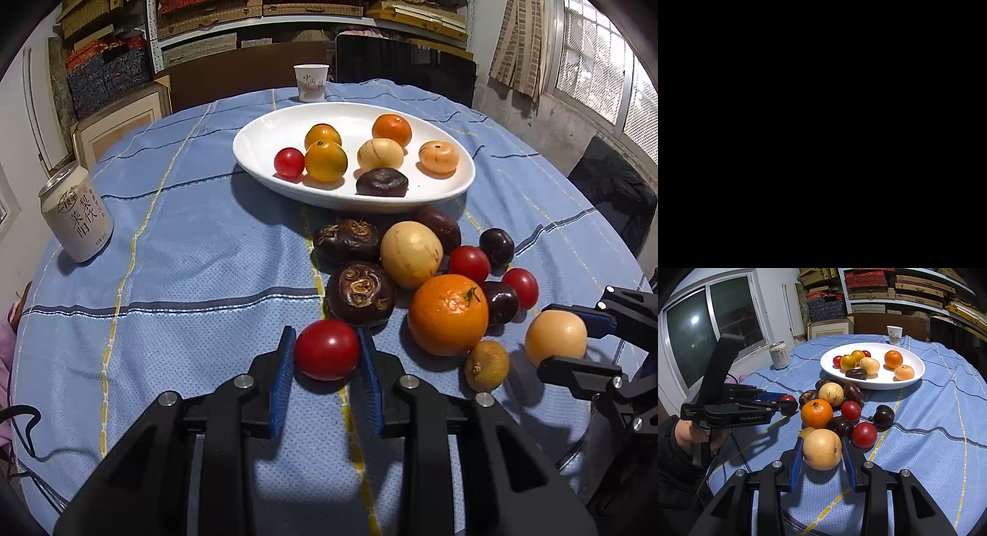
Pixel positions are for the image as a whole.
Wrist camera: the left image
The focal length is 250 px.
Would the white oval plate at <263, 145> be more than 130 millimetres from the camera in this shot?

Yes.

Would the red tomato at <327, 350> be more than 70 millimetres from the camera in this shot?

Yes.

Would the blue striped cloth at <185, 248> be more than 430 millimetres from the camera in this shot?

No.

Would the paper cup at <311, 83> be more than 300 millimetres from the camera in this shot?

Yes.

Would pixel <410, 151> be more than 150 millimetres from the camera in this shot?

Yes.

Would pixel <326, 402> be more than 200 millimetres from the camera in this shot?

No.

